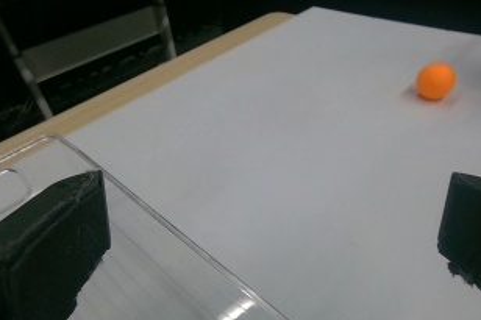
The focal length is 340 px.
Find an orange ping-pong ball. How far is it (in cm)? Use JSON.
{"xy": [434, 78], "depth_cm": 37.6}
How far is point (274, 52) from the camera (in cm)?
54.5
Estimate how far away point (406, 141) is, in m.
0.35
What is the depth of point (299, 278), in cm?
24.4
